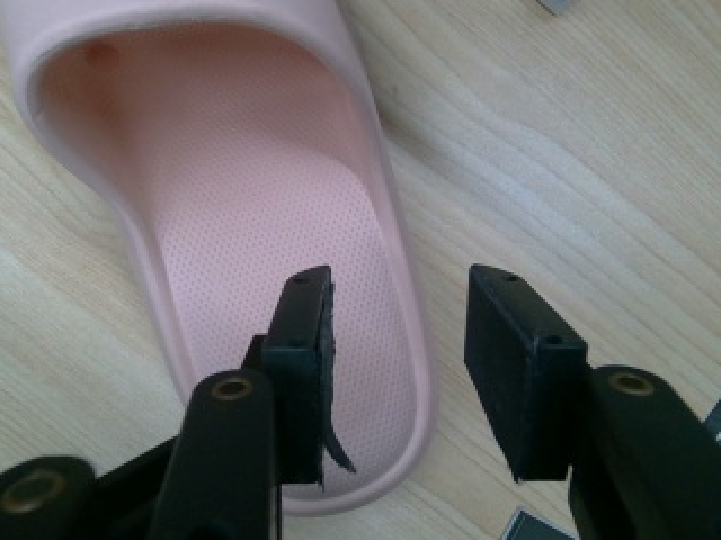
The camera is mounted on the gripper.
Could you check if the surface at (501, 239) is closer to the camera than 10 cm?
no

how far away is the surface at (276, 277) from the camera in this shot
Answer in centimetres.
15.5 cm

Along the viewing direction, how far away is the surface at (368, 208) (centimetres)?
16.0 cm

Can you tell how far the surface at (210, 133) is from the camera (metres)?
0.163 m

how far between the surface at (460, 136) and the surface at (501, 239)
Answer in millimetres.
44 mm

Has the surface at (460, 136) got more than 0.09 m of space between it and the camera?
yes

